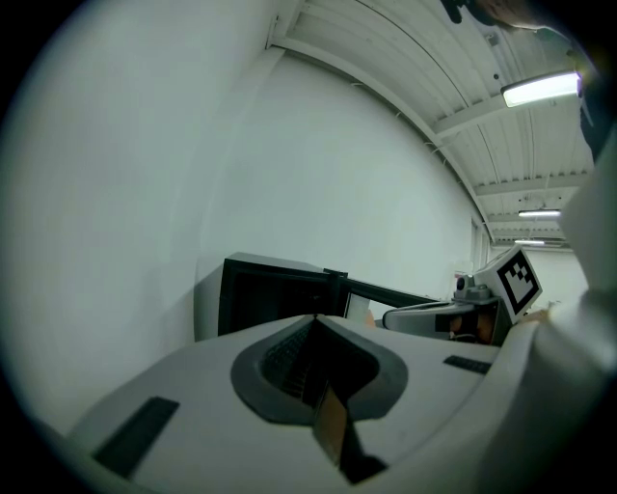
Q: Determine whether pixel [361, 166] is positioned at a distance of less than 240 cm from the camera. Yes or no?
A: yes
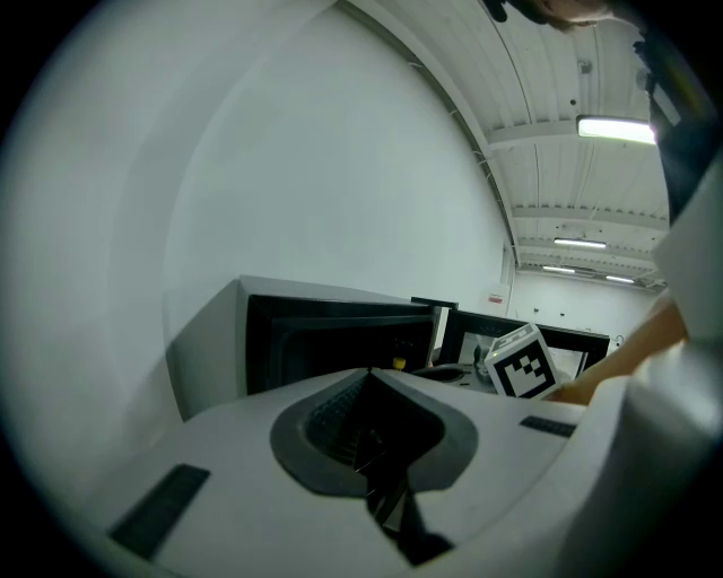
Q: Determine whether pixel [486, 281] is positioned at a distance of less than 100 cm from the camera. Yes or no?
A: no
